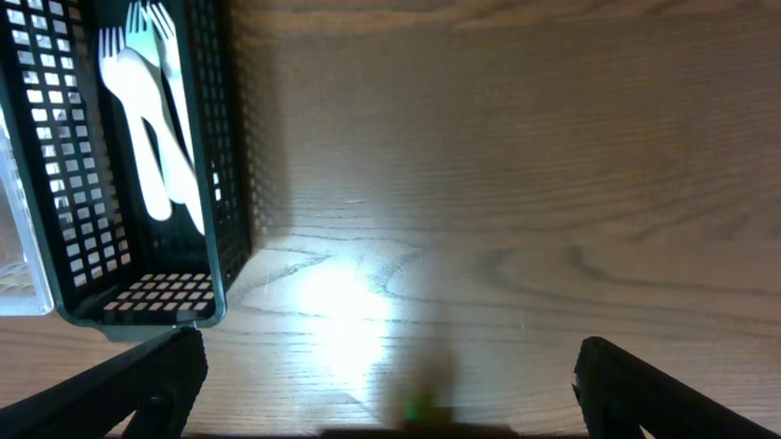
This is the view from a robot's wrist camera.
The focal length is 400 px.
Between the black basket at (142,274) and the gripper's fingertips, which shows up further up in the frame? the black basket at (142,274)
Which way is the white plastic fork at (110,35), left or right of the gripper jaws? left
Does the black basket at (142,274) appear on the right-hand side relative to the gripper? no
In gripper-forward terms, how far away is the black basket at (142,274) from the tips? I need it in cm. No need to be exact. approximately 23 cm
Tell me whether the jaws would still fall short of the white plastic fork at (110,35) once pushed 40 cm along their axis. no
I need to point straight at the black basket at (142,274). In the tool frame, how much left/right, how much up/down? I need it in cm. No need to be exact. 22 cm left / 12 cm down
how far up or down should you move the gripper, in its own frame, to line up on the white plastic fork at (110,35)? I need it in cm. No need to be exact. 7 cm up
